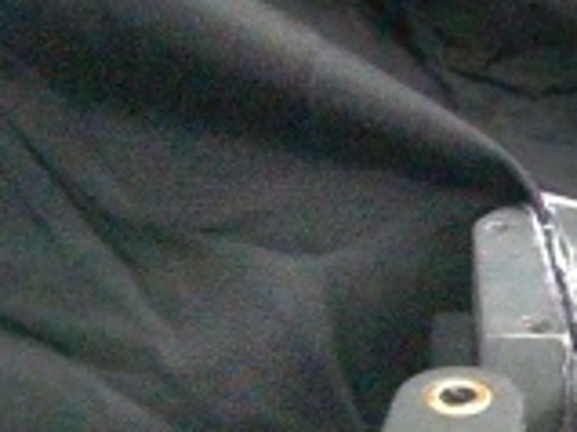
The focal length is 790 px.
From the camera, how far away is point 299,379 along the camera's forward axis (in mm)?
180

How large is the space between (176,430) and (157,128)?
6.6 centimetres

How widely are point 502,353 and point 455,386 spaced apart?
0.012 m

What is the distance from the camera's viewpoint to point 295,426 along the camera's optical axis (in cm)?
17.8

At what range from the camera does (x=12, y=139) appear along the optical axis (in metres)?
0.191

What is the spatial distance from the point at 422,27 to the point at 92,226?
119 mm

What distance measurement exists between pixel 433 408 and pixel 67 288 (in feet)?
0.418

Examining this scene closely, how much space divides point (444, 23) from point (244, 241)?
0.351 feet

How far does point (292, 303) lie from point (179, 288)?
0.025 m

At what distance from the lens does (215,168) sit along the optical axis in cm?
18.8

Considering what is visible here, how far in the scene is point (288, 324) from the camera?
0.183m

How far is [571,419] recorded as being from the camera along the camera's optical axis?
0.081 metres

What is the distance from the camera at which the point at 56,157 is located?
0.191 m

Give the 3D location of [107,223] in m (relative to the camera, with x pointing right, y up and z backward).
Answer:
(-0.039, -0.002, -0.189)

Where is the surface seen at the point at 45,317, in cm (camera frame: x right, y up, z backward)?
(-4.9, -2.1, -18.0)

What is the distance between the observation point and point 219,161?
0.188m

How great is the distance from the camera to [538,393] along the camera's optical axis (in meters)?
0.081

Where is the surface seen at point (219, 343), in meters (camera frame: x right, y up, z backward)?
(-0.014, -0.028, -0.181)
